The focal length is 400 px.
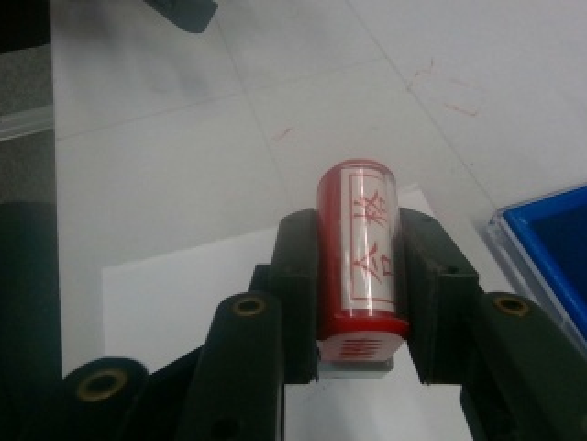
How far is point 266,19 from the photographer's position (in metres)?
0.272

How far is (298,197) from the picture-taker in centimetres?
19.6

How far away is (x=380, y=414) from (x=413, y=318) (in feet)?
0.249

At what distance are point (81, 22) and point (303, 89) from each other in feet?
0.534

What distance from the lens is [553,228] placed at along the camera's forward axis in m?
0.161

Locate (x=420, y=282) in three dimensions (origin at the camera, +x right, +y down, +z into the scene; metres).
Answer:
(0.026, 0.012, 0.078)

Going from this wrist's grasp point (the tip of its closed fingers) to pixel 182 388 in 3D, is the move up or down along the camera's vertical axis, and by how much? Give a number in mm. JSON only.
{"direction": "down", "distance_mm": 21}

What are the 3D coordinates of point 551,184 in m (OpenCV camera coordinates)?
(0.130, -0.018, 0.192)

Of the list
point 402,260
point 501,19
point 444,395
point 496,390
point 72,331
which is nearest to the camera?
point 496,390

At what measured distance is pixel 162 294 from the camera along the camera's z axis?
171mm

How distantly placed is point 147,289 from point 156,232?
0.094 feet

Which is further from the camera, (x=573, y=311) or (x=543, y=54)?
(x=543, y=54)

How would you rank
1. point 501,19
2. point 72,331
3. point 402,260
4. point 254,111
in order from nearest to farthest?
1. point 402,260
2. point 72,331
3. point 254,111
4. point 501,19

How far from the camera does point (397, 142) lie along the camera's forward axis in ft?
0.692

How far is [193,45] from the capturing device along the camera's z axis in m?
0.260

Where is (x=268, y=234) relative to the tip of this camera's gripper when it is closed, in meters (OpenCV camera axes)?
(-0.027, 0.000, 0.070)

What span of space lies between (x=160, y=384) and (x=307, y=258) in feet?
0.114

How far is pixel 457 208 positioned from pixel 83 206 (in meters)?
0.180

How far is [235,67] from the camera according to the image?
0.812 ft

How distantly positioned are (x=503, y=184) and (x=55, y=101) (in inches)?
9.88

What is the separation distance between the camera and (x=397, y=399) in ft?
0.467

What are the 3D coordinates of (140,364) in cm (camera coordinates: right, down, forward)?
(-2.3, 2.2, 6.3)

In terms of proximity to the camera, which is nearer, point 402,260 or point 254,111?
point 402,260

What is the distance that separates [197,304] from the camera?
0.548ft

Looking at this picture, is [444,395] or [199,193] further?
[199,193]

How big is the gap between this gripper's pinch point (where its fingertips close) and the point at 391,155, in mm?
109

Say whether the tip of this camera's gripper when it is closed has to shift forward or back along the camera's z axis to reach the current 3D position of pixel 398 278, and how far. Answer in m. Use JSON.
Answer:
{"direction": "back", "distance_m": 0.024}
